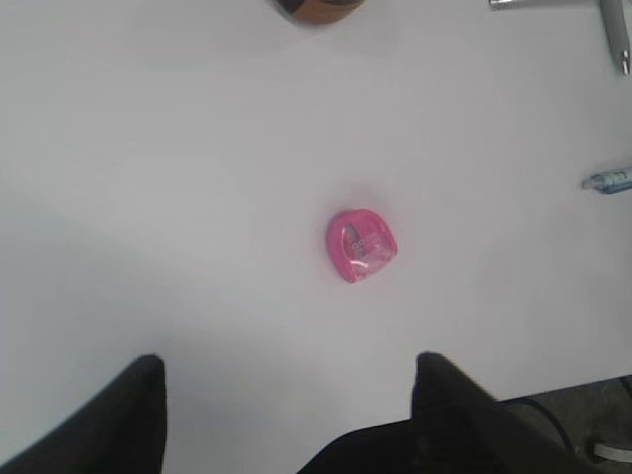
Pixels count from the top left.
> Along the approach direction, how far is the pink pencil sharpener at column 361, row 245 past the fingertips?
(a) 99 mm
(b) 140 mm
(c) 197 mm
(d) 277 mm
c
> What's the lateral misalignment of the pink pencil sharpener at column 361, row 245 relative to the jaws?
(a) left 43 mm
(b) right 43 mm
b
